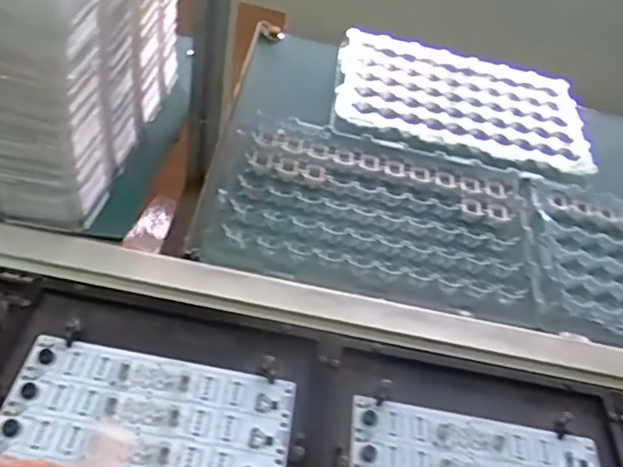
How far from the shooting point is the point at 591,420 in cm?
51.8

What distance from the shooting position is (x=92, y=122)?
53.8 cm

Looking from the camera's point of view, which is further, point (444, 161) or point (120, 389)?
point (444, 161)

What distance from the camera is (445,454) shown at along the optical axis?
18.51 inches

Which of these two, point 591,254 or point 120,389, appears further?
point 591,254

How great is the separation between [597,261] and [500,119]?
252mm

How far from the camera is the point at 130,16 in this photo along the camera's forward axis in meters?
0.570

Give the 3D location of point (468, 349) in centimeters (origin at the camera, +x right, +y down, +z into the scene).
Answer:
(14.4, 10.7, 54.1)

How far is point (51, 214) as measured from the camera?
54.3 cm

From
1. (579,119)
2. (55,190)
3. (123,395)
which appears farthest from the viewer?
(579,119)

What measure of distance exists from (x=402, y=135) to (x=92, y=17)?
396 millimetres

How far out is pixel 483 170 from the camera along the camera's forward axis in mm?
707

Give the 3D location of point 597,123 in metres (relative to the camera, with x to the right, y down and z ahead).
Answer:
(0.441, -0.169, 0.907)

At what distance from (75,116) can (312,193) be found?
0.250 metres

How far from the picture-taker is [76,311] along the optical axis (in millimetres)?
495

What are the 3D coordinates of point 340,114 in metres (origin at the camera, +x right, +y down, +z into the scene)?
(0.037, -0.149, 0.738)

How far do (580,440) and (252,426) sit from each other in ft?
0.924

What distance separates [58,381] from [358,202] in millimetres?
342

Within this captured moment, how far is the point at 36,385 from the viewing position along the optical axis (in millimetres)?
449

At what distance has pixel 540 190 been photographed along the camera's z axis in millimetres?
706

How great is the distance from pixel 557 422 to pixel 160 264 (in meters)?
0.380

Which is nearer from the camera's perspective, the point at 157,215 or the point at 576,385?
the point at 576,385

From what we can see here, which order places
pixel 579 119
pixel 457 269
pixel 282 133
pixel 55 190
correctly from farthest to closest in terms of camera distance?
1. pixel 579 119
2. pixel 282 133
3. pixel 457 269
4. pixel 55 190
